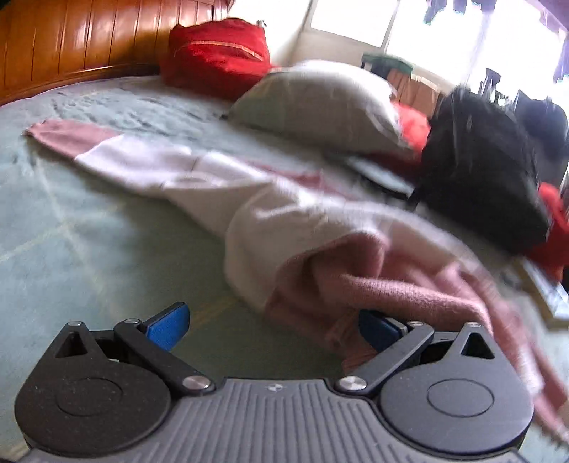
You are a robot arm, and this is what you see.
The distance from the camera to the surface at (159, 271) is 0.197 m.
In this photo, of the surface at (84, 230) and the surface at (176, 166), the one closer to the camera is the surface at (84, 230).
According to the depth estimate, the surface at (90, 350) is 0.061 m from the camera.
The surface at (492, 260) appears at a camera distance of 0.392 m.
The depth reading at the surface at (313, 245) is 0.144 m.
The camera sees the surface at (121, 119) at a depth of 0.437 m.
